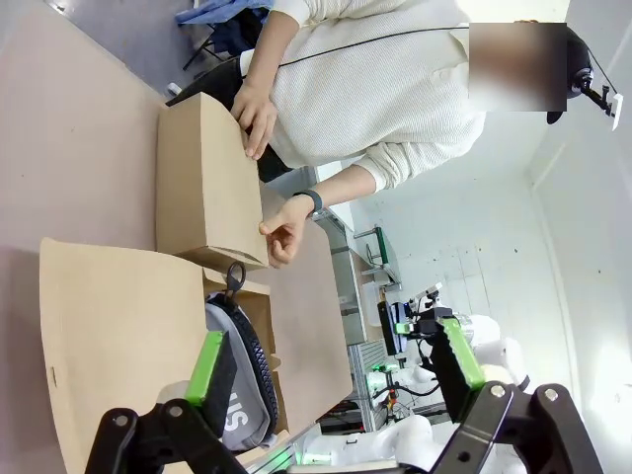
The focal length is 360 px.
distance camera to the spot at (x=292, y=452) ... 93 cm
nearer of the spot at (x=461, y=173) and the spot at (x=493, y=434) ... The spot at (x=493, y=434)
farther of the spot at (x=146, y=87) and the spot at (x=180, y=260) ... The spot at (x=146, y=87)
the spot at (x=594, y=295) depth from viewpoint ... 231 cm
distance camera to the spot at (x=388, y=404) ... 245 cm
true distance the spot at (x=461, y=173) to the spot at (x=388, y=404) ... 249 cm
